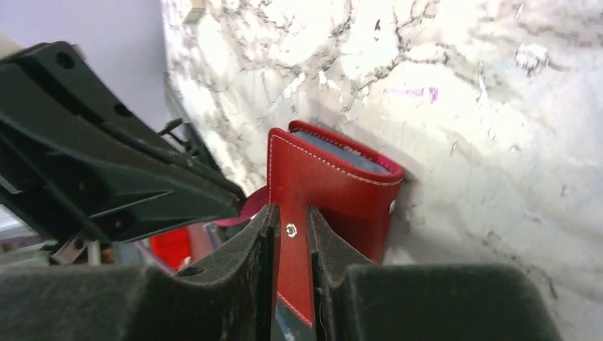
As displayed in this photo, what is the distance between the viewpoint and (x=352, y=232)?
0.14 metres

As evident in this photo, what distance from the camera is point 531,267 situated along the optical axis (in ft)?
0.31

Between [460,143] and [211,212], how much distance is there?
0.13 m

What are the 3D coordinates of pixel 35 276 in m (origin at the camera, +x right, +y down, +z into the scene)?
(-0.029, 0.011, 0.033)

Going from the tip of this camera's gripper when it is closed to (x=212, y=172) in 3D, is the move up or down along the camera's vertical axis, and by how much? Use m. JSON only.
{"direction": "up", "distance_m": 0.019}

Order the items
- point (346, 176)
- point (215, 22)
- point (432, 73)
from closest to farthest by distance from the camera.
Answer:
point (432, 73) < point (346, 176) < point (215, 22)

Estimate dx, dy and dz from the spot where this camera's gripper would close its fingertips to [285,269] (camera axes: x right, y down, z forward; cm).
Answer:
(-0.5, 3.7, 2.9)

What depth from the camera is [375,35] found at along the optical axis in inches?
5.10

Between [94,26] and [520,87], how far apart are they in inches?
25.45

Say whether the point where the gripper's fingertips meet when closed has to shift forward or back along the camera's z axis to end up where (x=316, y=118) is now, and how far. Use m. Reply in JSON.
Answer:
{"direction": "forward", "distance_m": 0.032}

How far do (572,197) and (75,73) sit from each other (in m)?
0.20

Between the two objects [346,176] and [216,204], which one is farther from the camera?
[216,204]

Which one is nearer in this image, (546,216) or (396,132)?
(546,216)

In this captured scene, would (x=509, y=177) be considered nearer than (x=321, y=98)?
Yes

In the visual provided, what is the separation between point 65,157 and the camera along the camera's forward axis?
0.493 feet

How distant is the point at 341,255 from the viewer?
0.08 meters

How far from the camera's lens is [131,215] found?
0.18m

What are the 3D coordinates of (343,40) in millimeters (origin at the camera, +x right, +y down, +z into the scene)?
(19, -63, 147)

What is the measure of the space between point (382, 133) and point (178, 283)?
11.5cm

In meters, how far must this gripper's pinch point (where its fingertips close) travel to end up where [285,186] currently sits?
0.02

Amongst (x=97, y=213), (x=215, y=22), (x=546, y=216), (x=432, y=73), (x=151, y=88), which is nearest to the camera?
(x=546, y=216)

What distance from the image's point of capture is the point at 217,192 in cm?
16.3

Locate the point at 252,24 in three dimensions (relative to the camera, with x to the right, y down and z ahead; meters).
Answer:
(-0.038, -0.111, 0.230)

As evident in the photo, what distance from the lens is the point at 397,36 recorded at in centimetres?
12.0

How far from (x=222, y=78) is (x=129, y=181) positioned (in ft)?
0.60

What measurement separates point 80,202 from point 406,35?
6.80 inches

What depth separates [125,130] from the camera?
156 mm
